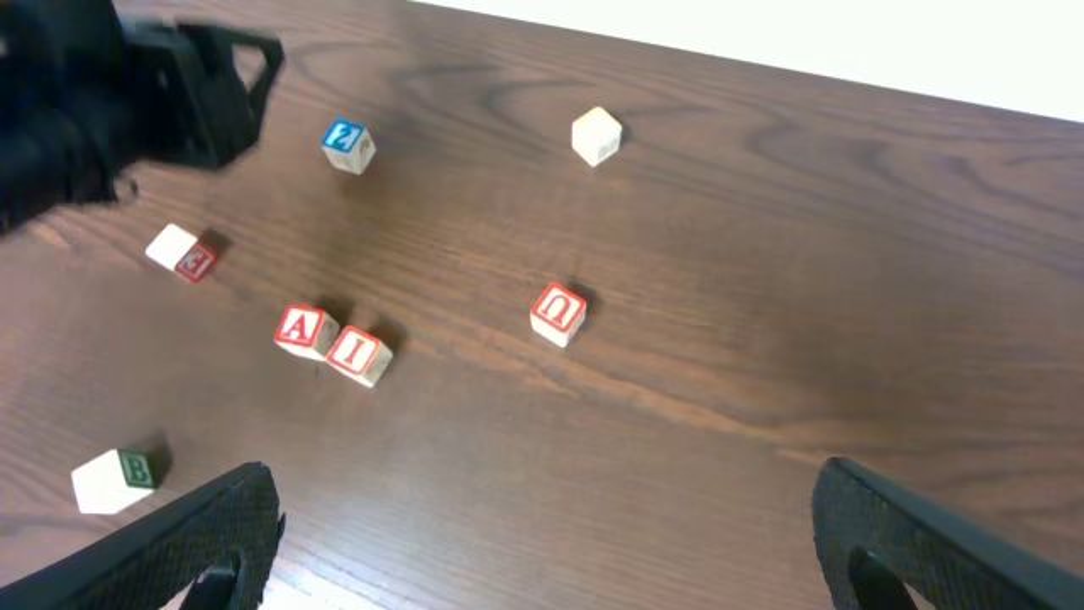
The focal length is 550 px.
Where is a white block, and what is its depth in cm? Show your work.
Location: (597, 127)
Edge pixels: (579, 118), (613, 153)
Apparent size = √((613 − 579)² + (153 − 118)²) = 49 px
Real size ≈ 4.1 cm
Depth = focal length × real size ÷ apparent size = 550 × 4.1 ÷ 49 = 46.0 cm
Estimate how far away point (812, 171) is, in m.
0.464
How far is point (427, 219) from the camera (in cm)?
46.1
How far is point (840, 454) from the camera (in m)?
0.375
